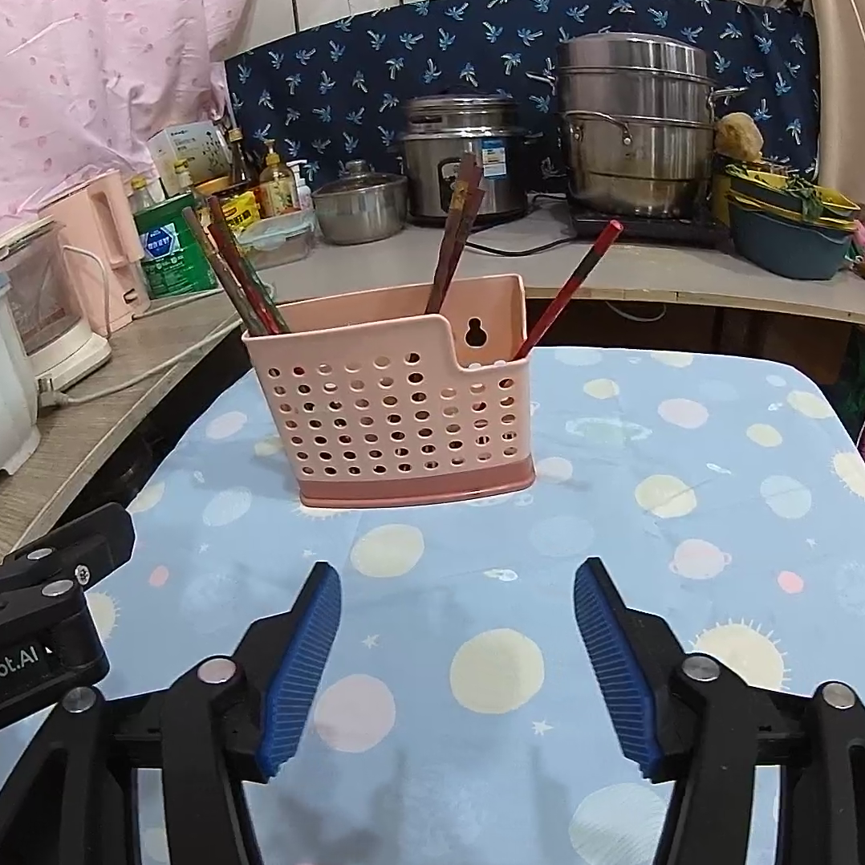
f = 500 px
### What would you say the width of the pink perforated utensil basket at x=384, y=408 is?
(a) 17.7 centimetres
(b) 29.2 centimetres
(a) 17.7 centimetres

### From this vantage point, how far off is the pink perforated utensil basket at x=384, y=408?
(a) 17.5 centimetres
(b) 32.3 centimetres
(b) 32.3 centimetres

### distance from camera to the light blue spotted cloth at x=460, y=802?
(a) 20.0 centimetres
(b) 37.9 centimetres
(a) 20.0 centimetres

